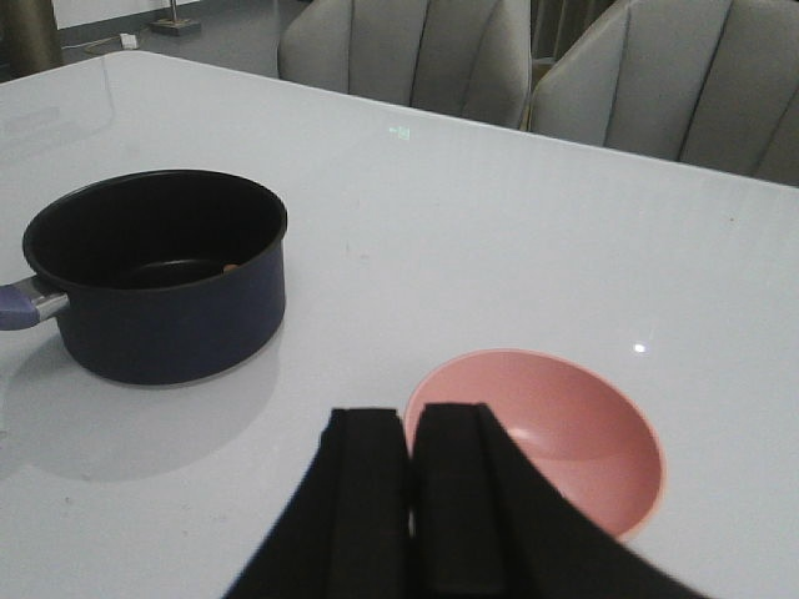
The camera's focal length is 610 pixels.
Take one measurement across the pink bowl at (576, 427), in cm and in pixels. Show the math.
Physical size ~ 13.2 cm
Opposite edges: (427, 376), (662, 480)
Size in the image = sqrt((662 - 427)**2 + (480 - 376)**2) = 257 px
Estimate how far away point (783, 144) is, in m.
0.917
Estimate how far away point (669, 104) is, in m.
1.019
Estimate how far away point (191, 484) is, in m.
0.355
